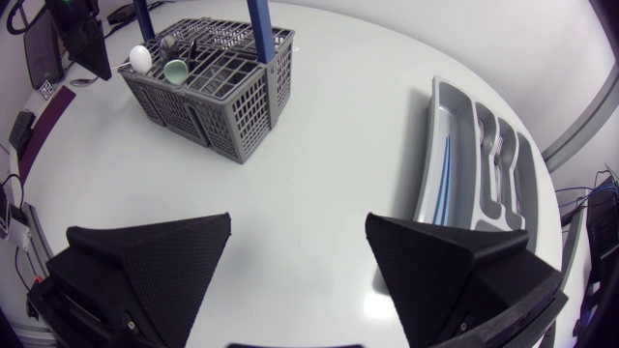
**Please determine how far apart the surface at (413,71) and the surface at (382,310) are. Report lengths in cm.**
about 46.0 centimeters

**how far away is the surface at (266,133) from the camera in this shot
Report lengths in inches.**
about 11.9 inches

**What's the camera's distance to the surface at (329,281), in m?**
about 0.217 meters

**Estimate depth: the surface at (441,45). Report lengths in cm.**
about 49.1 centimeters

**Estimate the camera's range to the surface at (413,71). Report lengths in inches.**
about 16.3 inches

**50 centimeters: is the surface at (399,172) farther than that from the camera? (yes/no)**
no

